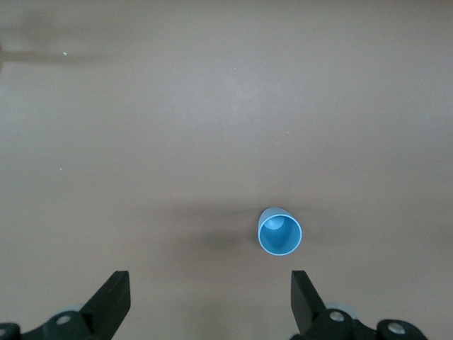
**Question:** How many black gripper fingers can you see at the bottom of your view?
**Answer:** Two

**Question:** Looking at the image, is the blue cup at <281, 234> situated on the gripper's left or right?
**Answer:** Right.

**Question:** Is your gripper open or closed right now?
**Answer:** It's open

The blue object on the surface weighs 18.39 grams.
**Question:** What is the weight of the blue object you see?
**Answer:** 18.39 grams

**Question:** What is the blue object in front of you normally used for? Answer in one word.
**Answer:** Drinking

